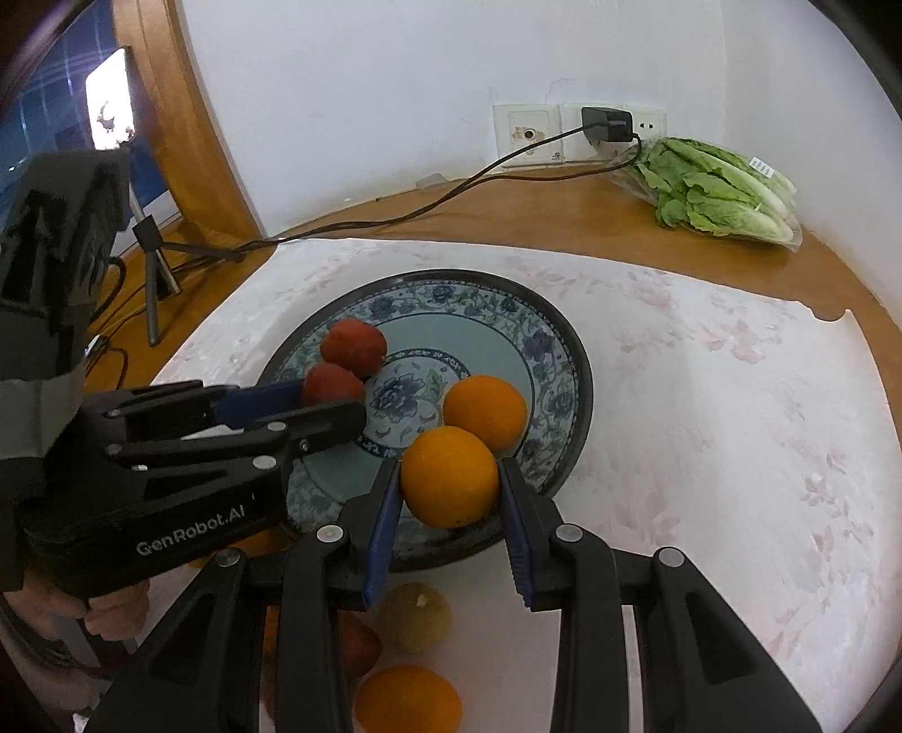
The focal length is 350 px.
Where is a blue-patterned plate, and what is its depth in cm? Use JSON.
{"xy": [449, 327], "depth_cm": 19.9}
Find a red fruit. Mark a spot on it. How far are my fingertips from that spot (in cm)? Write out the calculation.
Where the fingertips would meet: pixel (454, 474), depth: about 12.9 cm
Red fruit: pixel (352, 344), depth: about 16.7 cm
Forward = object depth - fingertip depth = 16.7 - 12.9 = 3.8 cm
Right of the fingertips: about -5.0 cm
Down from the fingertips: about -5.3 cm
Distance = sqrt(forward^2 + right^2 + down^2) = sqrt(3.8^2 + (-5.0)^2 + (-5.3)^2) = 8.2 cm
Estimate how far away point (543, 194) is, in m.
0.327
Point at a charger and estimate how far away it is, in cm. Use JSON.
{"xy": [612, 126], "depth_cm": 28.5}
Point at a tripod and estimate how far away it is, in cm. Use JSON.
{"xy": [161, 283], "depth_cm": 33.1}
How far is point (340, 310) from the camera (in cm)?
21.1
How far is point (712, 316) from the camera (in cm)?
17.7
